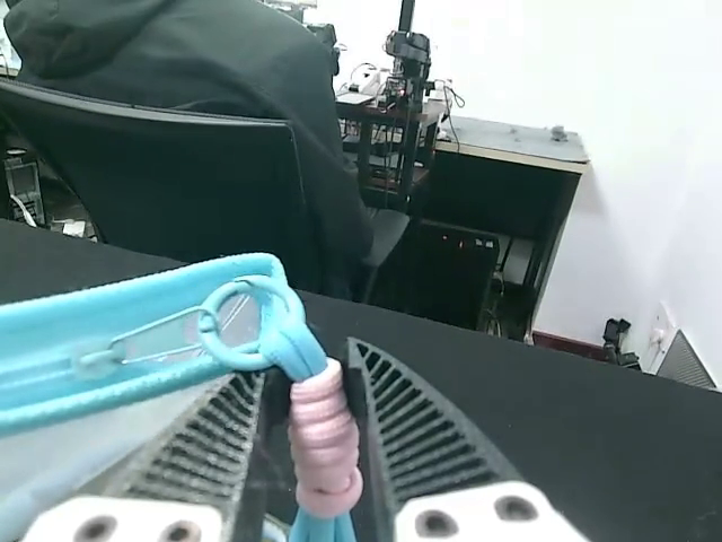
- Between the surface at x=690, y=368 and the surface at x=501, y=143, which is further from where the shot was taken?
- I'd go with the surface at x=501, y=143.
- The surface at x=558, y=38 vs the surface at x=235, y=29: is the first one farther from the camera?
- yes
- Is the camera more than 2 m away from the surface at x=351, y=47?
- no
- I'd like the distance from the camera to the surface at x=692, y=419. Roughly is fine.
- Close to 0.4 m.
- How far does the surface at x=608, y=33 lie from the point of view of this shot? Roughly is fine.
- That's 1.4 m.
